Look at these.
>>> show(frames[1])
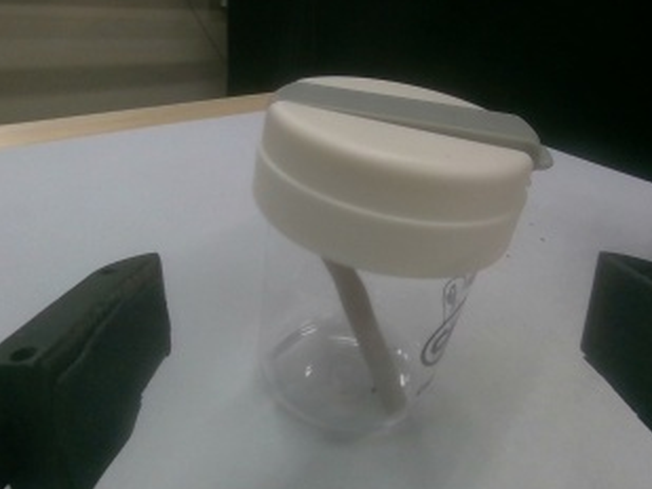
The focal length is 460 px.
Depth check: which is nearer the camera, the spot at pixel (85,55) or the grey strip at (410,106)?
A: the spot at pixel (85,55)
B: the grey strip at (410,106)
B
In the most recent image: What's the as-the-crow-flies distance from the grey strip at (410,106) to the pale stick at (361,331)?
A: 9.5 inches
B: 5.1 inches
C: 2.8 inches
C
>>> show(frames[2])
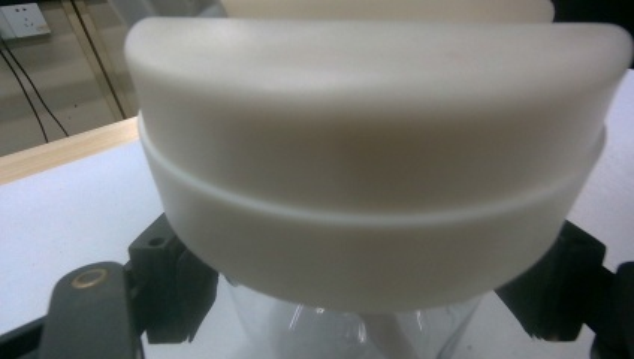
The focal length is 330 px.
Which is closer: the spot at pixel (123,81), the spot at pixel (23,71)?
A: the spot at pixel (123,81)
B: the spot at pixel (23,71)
B
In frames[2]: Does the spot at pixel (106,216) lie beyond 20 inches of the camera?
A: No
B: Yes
A
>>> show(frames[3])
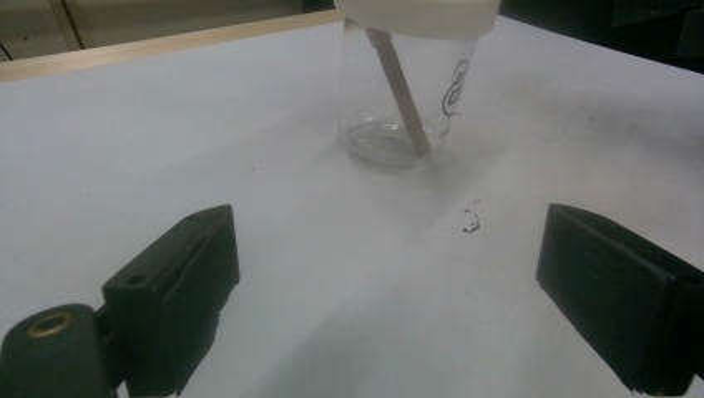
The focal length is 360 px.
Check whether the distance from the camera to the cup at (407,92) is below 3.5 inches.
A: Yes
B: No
B
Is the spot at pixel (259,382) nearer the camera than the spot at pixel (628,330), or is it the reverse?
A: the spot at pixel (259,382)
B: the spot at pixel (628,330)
B
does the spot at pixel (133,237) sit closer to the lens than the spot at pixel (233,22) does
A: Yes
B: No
A
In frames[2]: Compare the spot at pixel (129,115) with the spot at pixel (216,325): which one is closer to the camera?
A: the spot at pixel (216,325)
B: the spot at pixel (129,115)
A
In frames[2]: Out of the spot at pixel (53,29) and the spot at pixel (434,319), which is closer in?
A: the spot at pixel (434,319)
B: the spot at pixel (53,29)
A
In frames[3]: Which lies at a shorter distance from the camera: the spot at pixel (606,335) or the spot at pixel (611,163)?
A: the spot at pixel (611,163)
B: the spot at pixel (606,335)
B
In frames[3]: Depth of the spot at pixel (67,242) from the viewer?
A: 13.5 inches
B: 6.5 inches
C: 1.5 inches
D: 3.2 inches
B
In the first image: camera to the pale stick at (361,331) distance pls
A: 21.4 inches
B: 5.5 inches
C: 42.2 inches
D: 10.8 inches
B
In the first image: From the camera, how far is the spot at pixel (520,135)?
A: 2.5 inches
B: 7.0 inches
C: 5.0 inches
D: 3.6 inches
C
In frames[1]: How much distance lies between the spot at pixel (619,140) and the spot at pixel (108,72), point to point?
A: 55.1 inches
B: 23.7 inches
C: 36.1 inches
A
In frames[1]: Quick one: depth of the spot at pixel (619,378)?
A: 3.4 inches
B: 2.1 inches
A
